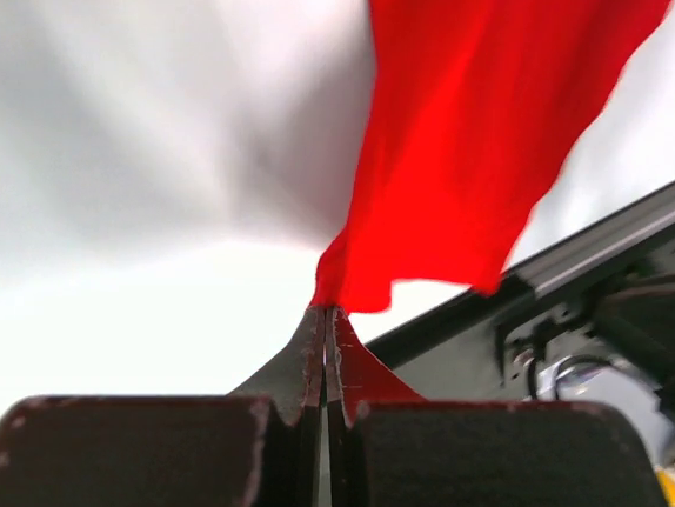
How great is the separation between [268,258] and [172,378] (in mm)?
74

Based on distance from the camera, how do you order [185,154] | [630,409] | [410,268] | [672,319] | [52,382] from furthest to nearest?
[630,409] > [672,319] > [410,268] > [52,382] > [185,154]

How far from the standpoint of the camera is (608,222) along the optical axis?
30.1cm

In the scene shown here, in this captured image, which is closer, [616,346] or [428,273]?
[428,273]

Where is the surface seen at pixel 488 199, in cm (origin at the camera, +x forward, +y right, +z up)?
(22.6, 7.4, 2.6)

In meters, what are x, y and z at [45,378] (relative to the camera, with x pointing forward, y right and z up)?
(0.182, -0.119, -0.051)

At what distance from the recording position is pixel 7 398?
179mm

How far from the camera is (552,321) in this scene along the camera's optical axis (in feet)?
1.02

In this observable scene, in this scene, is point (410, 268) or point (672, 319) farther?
point (672, 319)

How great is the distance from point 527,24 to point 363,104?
0.239 ft

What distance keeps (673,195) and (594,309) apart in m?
0.09

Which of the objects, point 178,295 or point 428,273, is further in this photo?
point 428,273

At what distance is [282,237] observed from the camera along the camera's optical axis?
0.20m

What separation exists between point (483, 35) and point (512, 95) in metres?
0.04

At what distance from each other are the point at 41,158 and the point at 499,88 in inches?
6.86

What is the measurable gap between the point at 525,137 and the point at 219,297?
16.0 cm

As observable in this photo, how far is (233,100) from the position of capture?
0.520ft

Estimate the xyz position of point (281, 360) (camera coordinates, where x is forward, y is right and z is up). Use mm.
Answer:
(97, -12, -23)

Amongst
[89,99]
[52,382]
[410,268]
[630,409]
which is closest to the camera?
[89,99]

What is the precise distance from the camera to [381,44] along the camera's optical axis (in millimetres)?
168

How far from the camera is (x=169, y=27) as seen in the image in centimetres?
13.9

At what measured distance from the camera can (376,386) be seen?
83mm

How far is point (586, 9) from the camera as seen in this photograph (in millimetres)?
198
